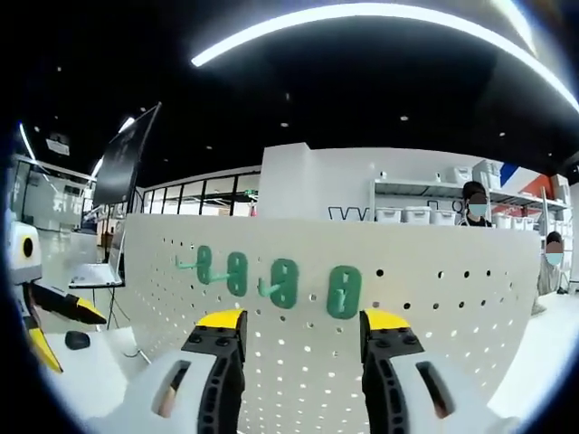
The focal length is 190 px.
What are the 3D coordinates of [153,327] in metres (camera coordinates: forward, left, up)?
(0.244, 0.282, -0.204)

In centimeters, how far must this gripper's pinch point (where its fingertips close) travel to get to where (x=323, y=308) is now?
2.5

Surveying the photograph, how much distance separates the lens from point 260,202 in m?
2.863

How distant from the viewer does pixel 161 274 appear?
23.2cm

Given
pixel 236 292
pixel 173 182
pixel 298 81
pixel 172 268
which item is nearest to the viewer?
pixel 236 292

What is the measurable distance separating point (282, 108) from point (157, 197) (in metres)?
4.949

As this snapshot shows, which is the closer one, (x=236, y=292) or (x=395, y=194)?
(x=236, y=292)

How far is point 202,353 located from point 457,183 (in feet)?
8.376

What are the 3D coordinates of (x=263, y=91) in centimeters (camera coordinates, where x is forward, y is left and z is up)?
(194.8, 44.7, 162.1)

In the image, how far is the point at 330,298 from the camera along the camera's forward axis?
145 millimetres

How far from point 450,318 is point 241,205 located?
12.942 feet

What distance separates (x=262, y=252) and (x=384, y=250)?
10.4 centimetres

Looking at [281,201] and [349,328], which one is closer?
[349,328]

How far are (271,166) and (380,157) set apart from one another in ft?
5.433

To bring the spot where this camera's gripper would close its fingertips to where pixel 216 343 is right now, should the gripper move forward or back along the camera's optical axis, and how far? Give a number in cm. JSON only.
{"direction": "back", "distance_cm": 6.6}

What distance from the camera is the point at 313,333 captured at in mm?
146

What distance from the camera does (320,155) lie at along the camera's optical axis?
282.7 cm

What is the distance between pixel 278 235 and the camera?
0.547 feet

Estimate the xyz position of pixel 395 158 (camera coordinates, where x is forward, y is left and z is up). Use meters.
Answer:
(2.398, -1.378, 0.912)

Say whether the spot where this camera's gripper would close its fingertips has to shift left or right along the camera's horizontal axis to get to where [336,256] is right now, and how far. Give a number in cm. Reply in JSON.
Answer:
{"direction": "right", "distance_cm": 1.8}

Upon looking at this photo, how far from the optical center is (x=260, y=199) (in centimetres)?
287.4

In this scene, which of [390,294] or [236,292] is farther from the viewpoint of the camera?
[236,292]

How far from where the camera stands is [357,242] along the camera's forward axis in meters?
0.143

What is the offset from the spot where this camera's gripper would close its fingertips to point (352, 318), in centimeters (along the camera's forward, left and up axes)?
(0.9, -3.1, -2.3)

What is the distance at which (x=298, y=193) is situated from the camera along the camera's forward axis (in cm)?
268.1

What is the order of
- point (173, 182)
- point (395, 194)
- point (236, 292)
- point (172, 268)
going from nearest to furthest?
point (236, 292) < point (172, 268) < point (395, 194) < point (173, 182)

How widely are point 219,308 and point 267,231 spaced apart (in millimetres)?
107
